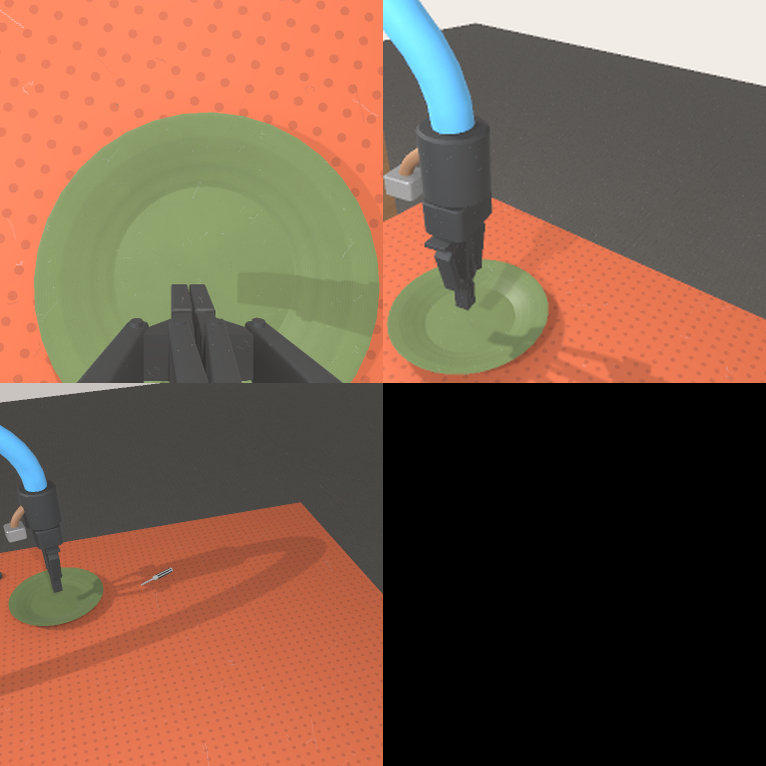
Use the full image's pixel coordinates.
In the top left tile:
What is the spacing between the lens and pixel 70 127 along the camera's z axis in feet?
0.612

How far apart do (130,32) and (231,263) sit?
0.534ft

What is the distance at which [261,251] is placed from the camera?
19.2 centimetres

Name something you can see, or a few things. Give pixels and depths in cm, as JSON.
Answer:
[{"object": "plate", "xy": [211, 232], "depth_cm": 18.9}]

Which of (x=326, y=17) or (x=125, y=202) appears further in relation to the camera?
(x=326, y=17)

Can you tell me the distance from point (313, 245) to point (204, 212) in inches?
2.76

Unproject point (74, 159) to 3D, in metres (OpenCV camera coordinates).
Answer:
(-0.075, -0.021, 0.186)

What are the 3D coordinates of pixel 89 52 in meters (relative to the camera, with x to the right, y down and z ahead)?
(-0.066, -0.090, 0.189)

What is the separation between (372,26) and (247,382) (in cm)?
24.2

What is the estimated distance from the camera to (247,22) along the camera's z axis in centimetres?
19.9

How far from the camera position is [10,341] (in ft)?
0.589

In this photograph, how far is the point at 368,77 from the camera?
206 mm

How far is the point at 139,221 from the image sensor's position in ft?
0.607

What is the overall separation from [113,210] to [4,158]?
0.260 ft

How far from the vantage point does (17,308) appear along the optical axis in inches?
7.11

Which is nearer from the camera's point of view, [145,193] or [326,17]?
[145,193]

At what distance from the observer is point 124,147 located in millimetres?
171
